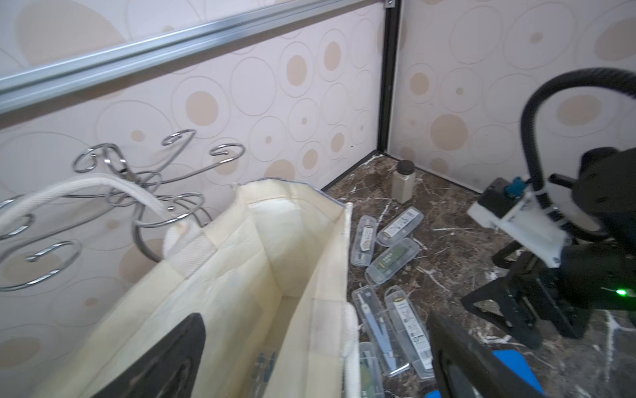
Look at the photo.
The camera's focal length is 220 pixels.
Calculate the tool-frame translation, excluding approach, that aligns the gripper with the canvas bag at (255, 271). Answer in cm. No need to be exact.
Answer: Left 9 centimetres; down 15 centimetres.
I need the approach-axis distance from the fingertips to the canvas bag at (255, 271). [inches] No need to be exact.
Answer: 7 inches.
